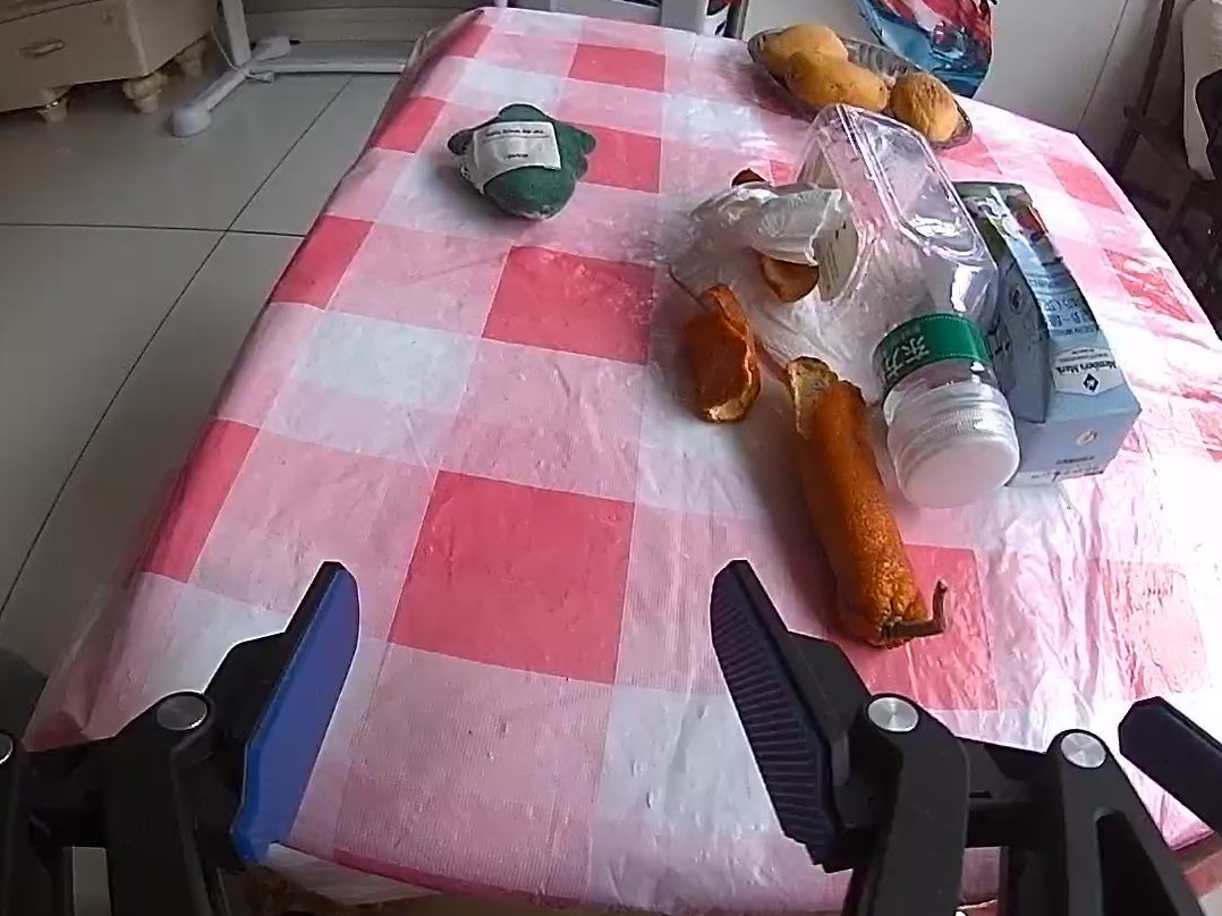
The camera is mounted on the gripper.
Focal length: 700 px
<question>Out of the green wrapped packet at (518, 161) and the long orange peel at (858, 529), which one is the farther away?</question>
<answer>green wrapped packet</answer>
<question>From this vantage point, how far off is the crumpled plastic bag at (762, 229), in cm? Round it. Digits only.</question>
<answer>22</answer>
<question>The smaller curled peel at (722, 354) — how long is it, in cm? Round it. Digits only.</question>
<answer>4</answer>
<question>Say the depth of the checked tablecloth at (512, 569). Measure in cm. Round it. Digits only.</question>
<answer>18</answer>
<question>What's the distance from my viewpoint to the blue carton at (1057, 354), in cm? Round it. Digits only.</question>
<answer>17</answer>
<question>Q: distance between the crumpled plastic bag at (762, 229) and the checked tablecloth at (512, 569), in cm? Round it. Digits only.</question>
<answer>14</answer>
